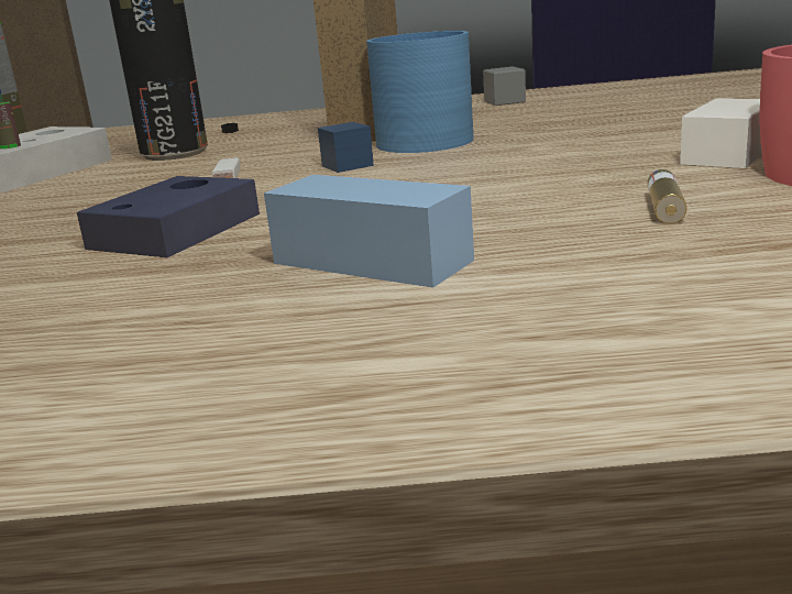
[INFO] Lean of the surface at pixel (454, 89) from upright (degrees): 0
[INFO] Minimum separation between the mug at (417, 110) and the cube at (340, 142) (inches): 1.1
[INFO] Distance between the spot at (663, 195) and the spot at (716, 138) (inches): 4.4
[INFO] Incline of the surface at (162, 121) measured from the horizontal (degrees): 90
